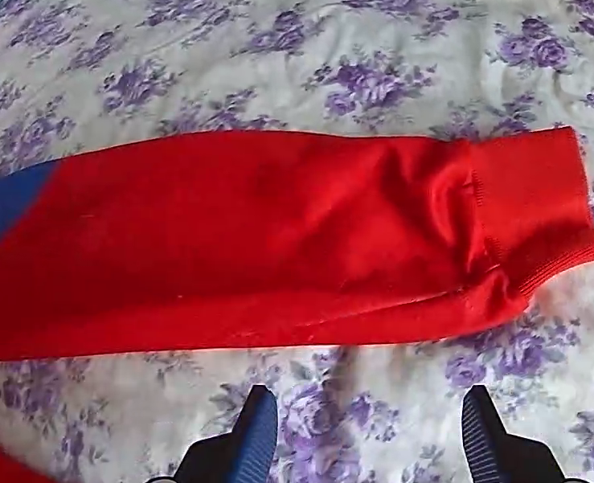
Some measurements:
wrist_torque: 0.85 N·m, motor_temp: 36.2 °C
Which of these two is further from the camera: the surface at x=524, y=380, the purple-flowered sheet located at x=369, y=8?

The farther one is the purple-flowered sheet located at x=369, y=8.

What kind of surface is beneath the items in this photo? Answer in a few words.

White fabric with purple flowers

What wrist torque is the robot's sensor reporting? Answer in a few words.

0.85 N·m

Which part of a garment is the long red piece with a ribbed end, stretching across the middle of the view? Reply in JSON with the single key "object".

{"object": "sleeve"}

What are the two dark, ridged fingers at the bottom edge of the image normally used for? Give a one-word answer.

Gripping

